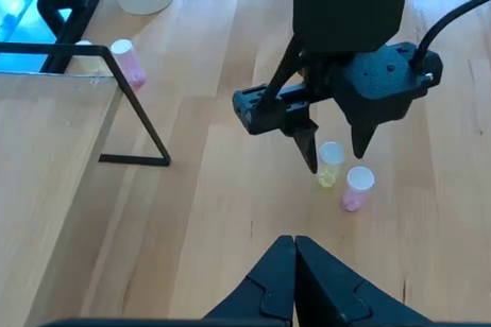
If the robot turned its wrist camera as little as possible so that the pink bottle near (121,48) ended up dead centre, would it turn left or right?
left

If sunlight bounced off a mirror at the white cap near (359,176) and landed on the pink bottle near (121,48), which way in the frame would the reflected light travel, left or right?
left

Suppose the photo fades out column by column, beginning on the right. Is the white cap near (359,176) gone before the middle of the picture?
yes

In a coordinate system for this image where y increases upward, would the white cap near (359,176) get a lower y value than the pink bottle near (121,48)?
yes

